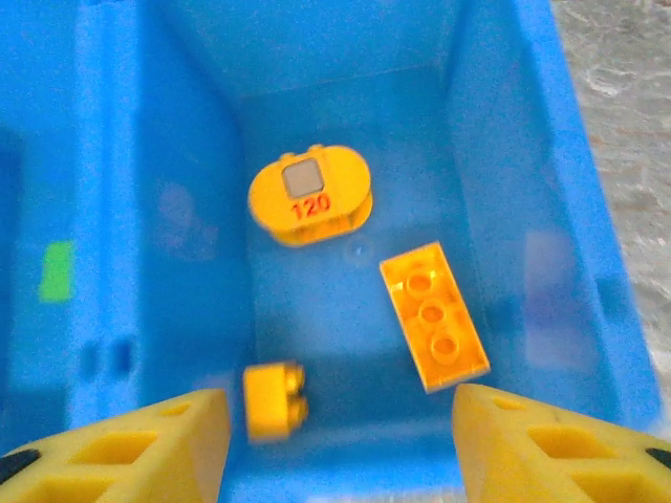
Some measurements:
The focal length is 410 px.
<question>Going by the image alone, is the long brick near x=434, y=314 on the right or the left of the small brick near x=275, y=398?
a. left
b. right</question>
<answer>b. right</answer>
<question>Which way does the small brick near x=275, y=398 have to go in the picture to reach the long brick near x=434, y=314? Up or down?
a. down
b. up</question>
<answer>b. up</answer>
